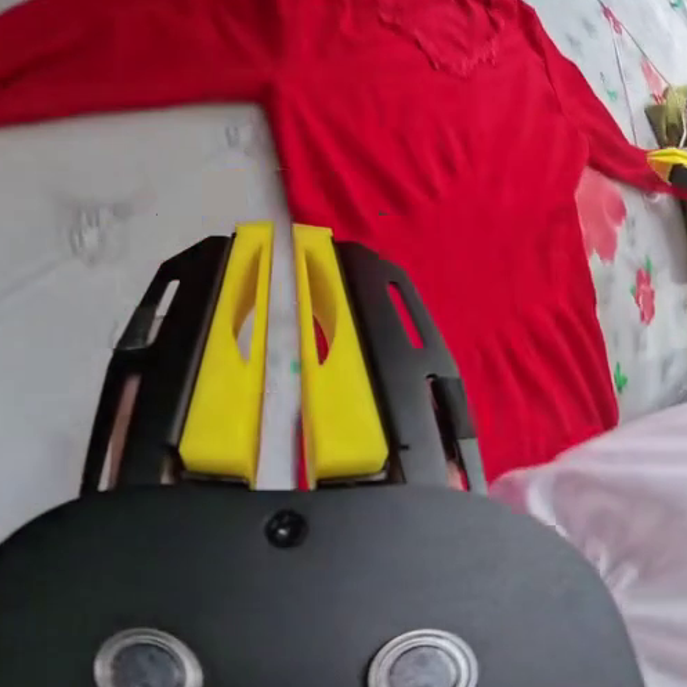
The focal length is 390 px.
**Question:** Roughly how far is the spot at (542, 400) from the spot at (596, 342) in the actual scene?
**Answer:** 9.4 cm

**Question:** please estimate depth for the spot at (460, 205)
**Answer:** 26.7 cm

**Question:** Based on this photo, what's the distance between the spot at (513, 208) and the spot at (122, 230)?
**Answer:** 28.6 cm

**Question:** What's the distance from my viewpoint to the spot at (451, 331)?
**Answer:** 26.9 cm

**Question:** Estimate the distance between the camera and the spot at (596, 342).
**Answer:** 34.3 cm

